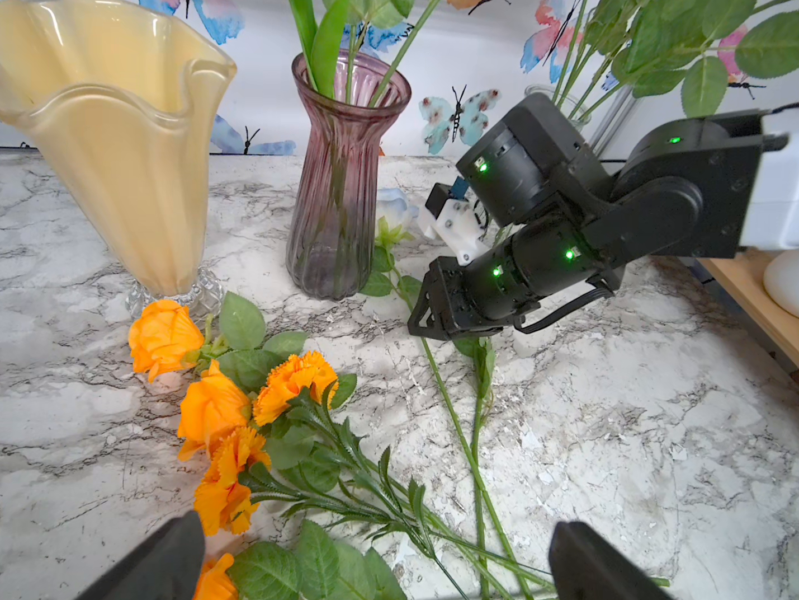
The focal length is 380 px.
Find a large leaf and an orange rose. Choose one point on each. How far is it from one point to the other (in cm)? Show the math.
Large leaf: at (707, 75), depth ≈ 33.3 cm
Orange rose: at (163, 337), depth ≈ 32.4 cm
Difference in the image plane ≈ 52.4 cm
Depth difference = 33.3 − 32.4 = 0.9 cm
Straight-line distance = √(difference in the image plane² + depth difference²) = √(52.4² + 0.9²) = 52.4 cm
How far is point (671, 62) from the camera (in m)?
0.358
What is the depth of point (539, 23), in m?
0.596
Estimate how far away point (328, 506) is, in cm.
29.1
